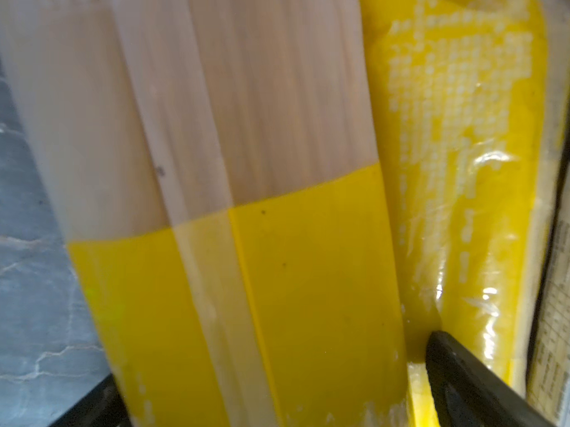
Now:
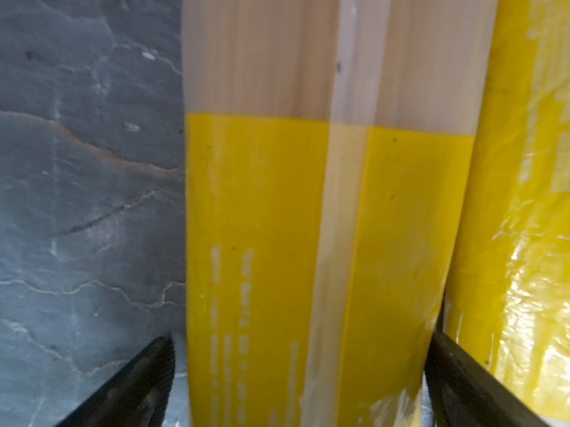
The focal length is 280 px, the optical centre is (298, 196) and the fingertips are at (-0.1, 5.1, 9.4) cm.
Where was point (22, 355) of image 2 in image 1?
out of view
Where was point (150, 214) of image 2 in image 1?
[13, 286]
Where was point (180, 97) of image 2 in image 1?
[34, 168]
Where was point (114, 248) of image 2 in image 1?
out of view
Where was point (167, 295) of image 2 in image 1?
[42, 366]
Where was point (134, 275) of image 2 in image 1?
[0, 348]
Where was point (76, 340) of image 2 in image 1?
out of view
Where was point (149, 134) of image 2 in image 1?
[4, 207]
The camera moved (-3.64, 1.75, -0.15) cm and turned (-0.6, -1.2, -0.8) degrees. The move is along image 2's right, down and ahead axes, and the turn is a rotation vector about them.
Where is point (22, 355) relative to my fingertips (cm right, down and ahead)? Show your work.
Match in image 1: out of view, so can't triangulate
Depth by eye ≈ 8.6 cm
Right of the camera ≈ -8.5 cm
Down from the camera ≈ 4.6 cm
From the fingertips = (right, down, depth) − fingertips = (-8.5, 4.6, 8.6) − (-0.1, 5.1, 9.4) = (-8.4, -0.5, -0.8) cm
If I closed now, would that point be between the fingertips? no
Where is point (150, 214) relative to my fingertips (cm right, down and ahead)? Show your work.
Match in image 1: (13, 286)
Lens distortion: small
Corrected for the turn = (13, 286) rotated by (0.6, 1.2, 0.8) degrees = (24, 277)
Parallax in x = 24 − 150 = -126 px
Pixels from centre = 24 − 298 = -274 px
Depth = (focal length × move right − pixels from centre × move ahead) / parallax = (280 × (-3.64) − (-274) × (-0.15)) / (-126) = (-1019.2 − 41.1) / (-126) = -1060.3 / (-126) = 8.4 cm
Right of the camera = (x − centre x) × depth / focal length = (150 − 298) × 8.4 / 280 = -4.4 cm
Down from the camera = (y − centre y) × depth / focal length = (214 − 196) × 8.4 / 280 = 0.5 cm
From the fingertips = (right, down, depth) − fingertips = (-4.4, 0.5, 8.4) − (-0.1, 5.1, 9.4) = (-4.3, -4.6, -1.0) cm
If I closed now, would that point be between the fingertips? no
